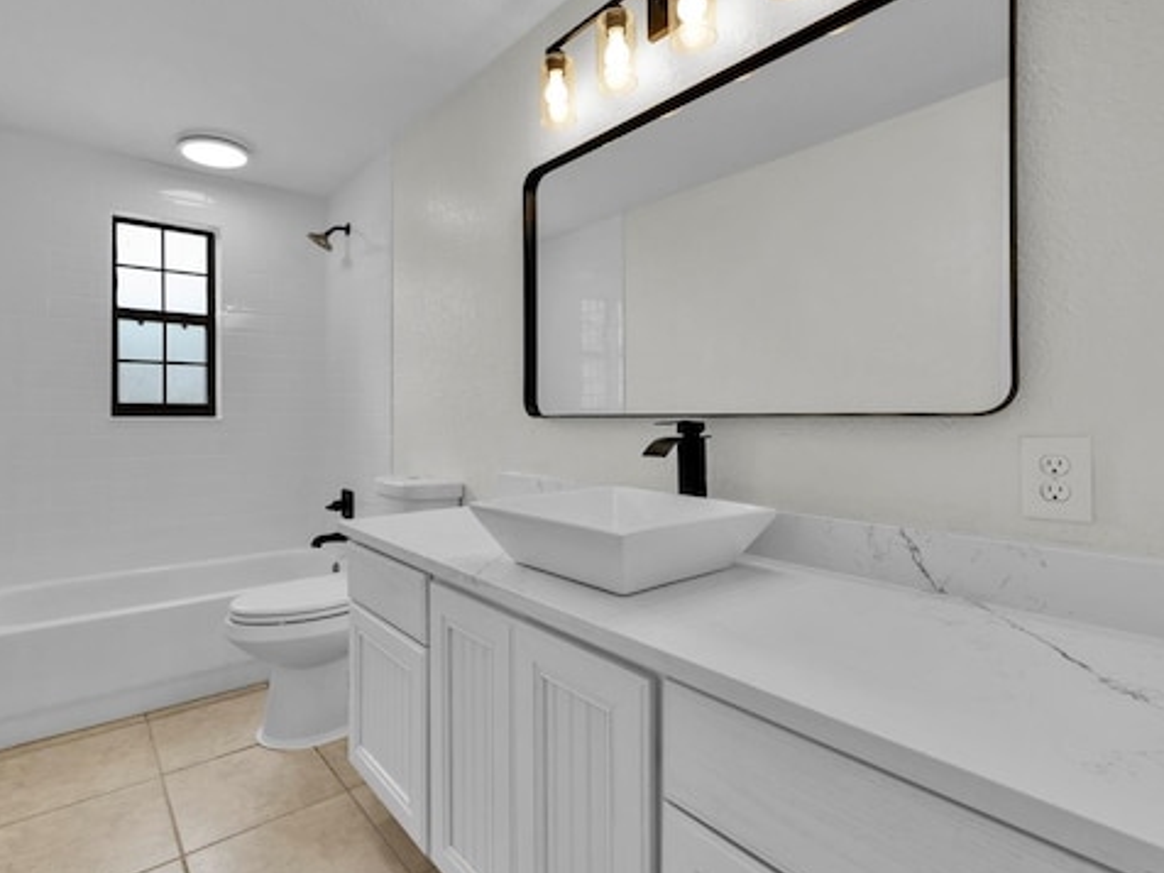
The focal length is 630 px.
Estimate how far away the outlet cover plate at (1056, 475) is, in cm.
95.3
